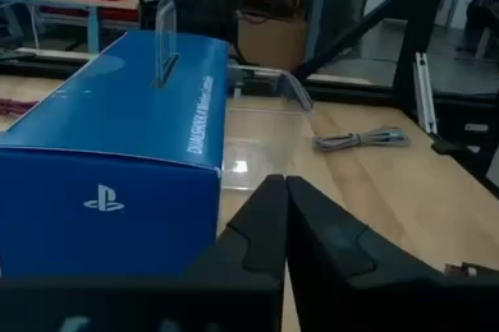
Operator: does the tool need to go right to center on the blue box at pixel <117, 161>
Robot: No.
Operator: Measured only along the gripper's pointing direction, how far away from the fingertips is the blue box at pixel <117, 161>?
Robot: 0.9 cm.
